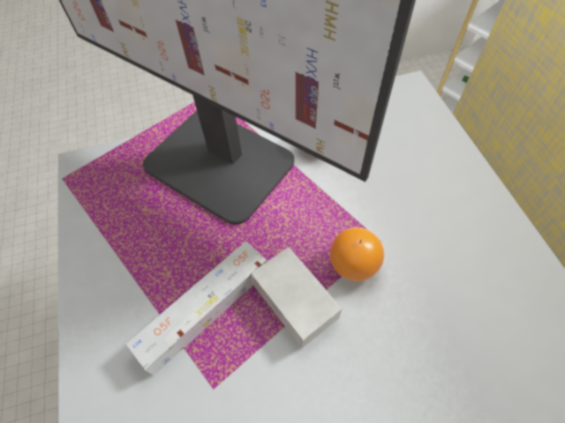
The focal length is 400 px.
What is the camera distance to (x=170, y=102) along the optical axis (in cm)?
184.7

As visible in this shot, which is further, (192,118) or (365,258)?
(192,118)

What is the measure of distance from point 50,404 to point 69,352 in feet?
2.87

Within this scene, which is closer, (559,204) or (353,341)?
(353,341)

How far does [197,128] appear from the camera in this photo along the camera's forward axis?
715 millimetres

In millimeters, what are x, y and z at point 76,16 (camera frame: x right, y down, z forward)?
(-304, -288, 589)

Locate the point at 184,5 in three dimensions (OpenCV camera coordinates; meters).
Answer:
(-0.106, -0.223, 0.433)

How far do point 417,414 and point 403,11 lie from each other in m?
0.44

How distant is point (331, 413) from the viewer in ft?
1.58

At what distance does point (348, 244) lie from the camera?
52.5 centimetres

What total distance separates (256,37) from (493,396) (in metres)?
0.50

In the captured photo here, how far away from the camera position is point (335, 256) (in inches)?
20.99

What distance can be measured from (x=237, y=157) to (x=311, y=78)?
29.2 centimetres

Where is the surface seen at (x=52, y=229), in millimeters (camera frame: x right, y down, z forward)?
(-866, 68, 1508)

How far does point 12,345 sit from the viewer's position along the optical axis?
1.28 metres

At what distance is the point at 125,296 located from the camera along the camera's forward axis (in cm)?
56.4

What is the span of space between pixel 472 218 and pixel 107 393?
0.57m

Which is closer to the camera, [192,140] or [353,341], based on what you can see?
[353,341]

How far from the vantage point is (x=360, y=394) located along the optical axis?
1.611ft

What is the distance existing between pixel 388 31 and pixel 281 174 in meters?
0.36

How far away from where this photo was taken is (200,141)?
27.50 inches
